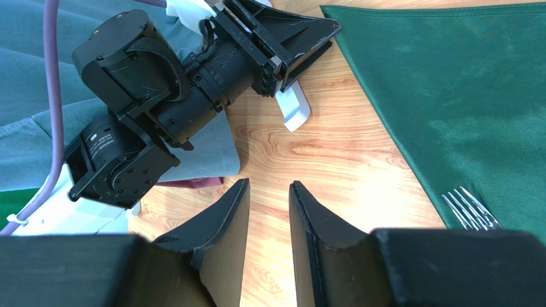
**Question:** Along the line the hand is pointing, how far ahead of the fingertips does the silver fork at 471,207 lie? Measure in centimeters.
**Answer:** About 3.0 centimeters along the axis.

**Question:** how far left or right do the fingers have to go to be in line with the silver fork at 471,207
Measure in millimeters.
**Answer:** Something like 173 millimeters right.

